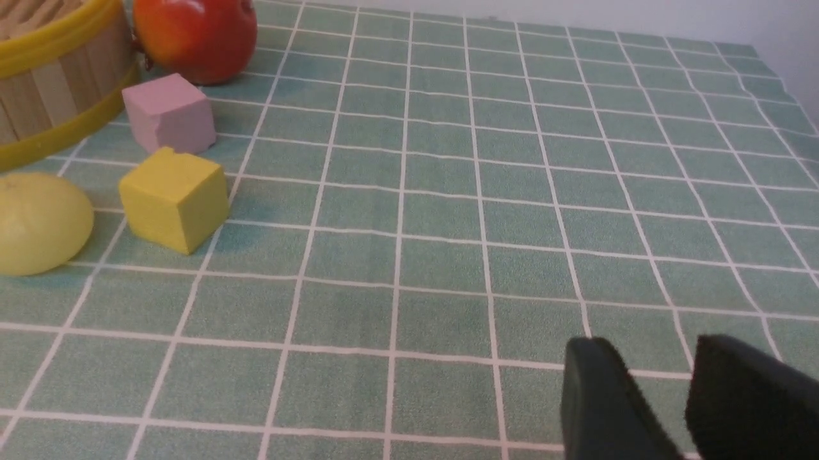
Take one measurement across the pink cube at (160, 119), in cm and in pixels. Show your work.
Physical span ≈ 4.9 cm
Edges: (131, 127), (210, 107)
Apparent span = √((210 − 131)² + (127 − 107)²) = 81 px
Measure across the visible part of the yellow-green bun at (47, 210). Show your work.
Physical span ≈ 4.7 cm
Edges: (47, 174), (47, 271)
Apparent span = 271 − 174 = 97 px
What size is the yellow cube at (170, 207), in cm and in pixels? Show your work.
Physical span ≈ 4.8 cm
Edges: (157, 243), (190, 155)
Apparent span = √((190 − 157)² + (243 − 155)²) = 94 px
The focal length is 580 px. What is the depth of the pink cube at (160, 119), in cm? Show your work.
Depth = focal length × physical span / apparent span = 580 × 4.9 / 81 = 35.1 cm
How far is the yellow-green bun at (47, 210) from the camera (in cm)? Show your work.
Depth = focal length × physical span / apparent span = 580 × 4.7 / 97 = 28.1 cm
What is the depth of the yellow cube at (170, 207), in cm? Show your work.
Depth = focal length × physical span / apparent span = 580 × 4.8 / 94 = 29.6 cm
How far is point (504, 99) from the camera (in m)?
0.440
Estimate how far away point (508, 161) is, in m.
0.383
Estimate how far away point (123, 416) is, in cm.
23.2
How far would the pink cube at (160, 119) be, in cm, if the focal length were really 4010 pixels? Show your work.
Depth = focal length × physical span / apparent span = 4010 × 4.9 / 81 = 242.6 cm
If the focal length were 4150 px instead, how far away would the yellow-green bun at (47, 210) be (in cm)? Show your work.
Depth = focal length × physical span / apparent span = 4150 × 4.7 / 97 = 201.1 cm
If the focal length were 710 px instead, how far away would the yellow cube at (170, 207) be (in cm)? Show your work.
Depth = focal length × physical span / apparent span = 710 × 4.8 / 94 = 36.3 cm
